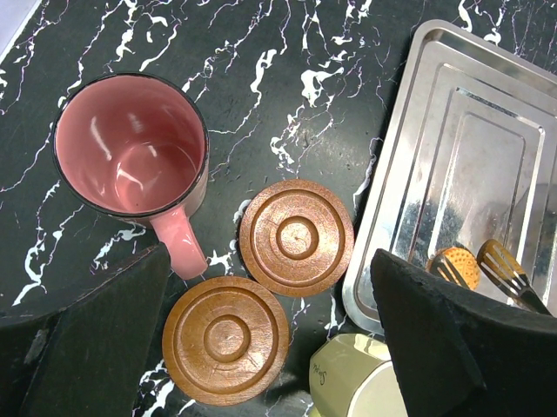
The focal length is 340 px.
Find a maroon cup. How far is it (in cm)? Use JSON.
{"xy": [130, 143], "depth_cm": 28.5}
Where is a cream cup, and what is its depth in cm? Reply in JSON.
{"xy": [348, 382], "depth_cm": 22.0}
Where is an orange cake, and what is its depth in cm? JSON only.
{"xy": [455, 265], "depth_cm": 32.9}
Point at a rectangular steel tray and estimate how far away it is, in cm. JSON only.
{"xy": [418, 174], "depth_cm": 36.0}
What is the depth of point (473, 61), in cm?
39.1
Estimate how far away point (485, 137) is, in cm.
38.3
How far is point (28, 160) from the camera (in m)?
0.289
